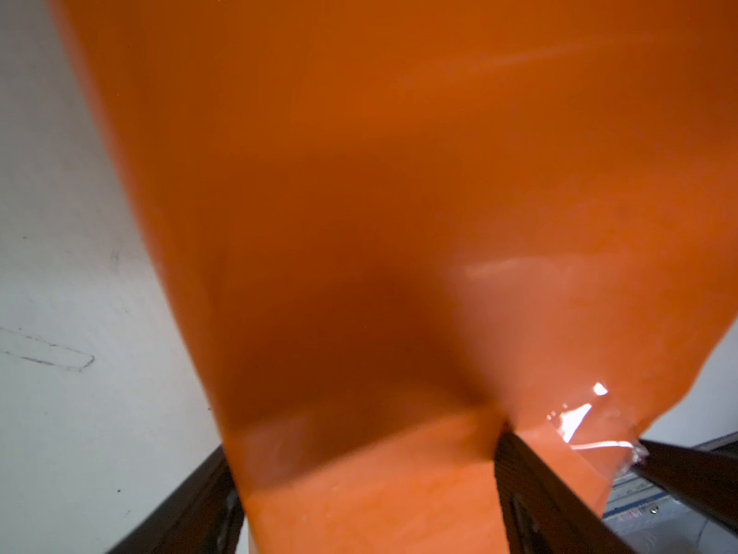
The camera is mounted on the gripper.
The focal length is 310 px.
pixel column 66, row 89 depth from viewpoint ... 98 mm
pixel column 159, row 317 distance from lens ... 137 mm
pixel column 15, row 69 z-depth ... 94 mm
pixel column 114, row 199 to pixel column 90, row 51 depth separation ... 22 mm
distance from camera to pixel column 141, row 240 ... 121 mm
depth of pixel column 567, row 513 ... 64 mm
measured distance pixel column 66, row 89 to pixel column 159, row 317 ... 81 mm
